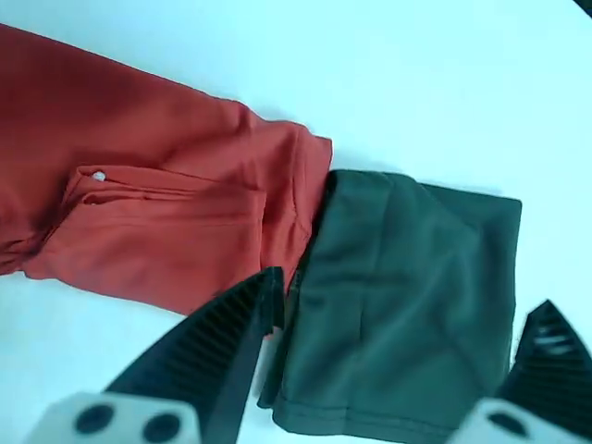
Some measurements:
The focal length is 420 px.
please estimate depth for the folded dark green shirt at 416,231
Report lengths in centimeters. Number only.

26.1

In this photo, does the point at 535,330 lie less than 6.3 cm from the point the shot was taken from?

no

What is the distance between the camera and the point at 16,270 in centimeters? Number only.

22.3

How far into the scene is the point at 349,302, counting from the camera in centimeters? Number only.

25.7

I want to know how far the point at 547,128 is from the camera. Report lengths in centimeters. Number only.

31.5

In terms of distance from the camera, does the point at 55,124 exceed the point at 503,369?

no

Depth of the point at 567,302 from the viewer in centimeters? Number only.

32.1

